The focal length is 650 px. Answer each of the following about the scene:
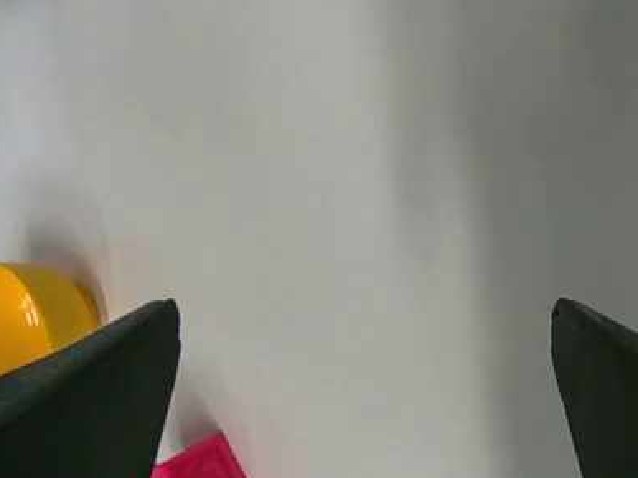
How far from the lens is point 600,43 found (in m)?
0.25

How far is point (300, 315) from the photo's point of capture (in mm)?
386

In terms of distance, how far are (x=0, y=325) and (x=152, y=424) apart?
45.9 cm

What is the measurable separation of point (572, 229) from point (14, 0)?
45.1cm

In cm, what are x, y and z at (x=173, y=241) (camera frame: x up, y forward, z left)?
(-0.2, 44.5, 9.7)

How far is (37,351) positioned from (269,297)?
0.25m

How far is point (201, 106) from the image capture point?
0.40 meters

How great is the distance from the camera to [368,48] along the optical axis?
0.32 metres

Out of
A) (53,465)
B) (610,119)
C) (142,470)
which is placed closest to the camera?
(53,465)

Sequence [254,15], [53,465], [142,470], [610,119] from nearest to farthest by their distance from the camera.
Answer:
1. [53,465]
2. [142,470]
3. [610,119]
4. [254,15]

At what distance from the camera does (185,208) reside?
1.414ft

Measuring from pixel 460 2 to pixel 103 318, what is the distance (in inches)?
14.58

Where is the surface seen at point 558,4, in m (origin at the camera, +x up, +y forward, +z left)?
(0.098, 0.260, -0.099)

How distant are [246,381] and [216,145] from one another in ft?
0.51

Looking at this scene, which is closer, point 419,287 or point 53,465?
point 53,465

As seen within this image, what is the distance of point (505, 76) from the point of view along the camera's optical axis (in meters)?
0.28

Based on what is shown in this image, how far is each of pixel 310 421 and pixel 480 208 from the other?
0.18 meters

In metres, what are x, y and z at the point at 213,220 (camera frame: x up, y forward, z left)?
(0.012, 0.417, 0.066)

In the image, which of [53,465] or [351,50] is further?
[351,50]

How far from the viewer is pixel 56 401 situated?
0.306 ft

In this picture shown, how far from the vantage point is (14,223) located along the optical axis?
57.5 centimetres

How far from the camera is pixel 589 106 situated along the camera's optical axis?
0.852ft
